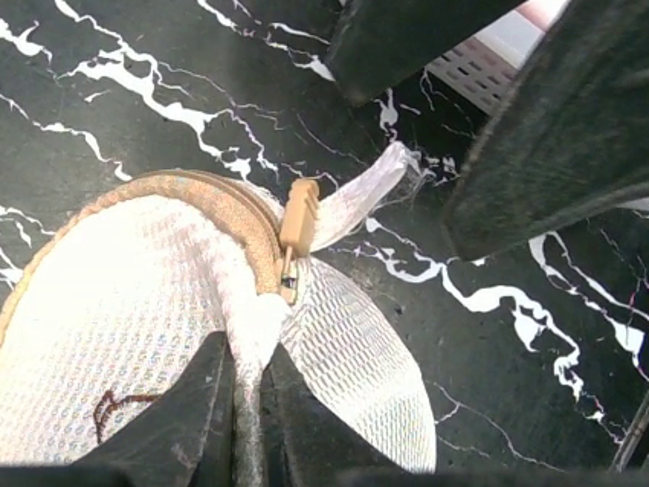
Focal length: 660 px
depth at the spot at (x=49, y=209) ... 276 millimeters
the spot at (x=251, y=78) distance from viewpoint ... 315 millimeters
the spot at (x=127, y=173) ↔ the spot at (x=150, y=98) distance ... 37 millimeters
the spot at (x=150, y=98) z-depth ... 298 millimeters
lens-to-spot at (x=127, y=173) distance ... 290 millimeters
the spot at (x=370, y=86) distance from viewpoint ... 161 millimeters
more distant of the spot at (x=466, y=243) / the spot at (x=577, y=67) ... The spot at (x=466, y=243)
